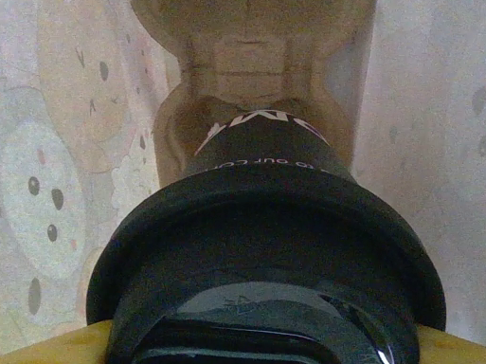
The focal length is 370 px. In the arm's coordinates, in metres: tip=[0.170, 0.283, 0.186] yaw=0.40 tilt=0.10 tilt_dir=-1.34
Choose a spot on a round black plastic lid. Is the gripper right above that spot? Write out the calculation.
Round black plastic lid: pixel (261, 295)
Spot straight below the gripper: (264, 342)
Offset right in the picture: about -0.001 m
Offset up in the picture: about 0.031 m
Picture right, in the arm's axes = (cos(yaw), sin(yaw)) = (cos(0.40), sin(0.40)) = (0.921, 0.389)
Picture up, in the arm's axes = (-sin(yaw), cos(yaw)) = (-0.389, 0.921)
Move = offset right * picture right + offset up * picture up = -0.001 * (0.921, 0.389) + 0.031 * (-0.389, 0.921) = (-0.013, 0.028) m
Goal = tip + move = (0.170, 0.283) + (-0.013, 0.028) = (0.157, 0.311) m
Length of the move = sqrt((-0.013)^2 + 0.028^2) = 0.031 m
Lined up (within 0.02 m)? 0.031 >= 0.02, so no
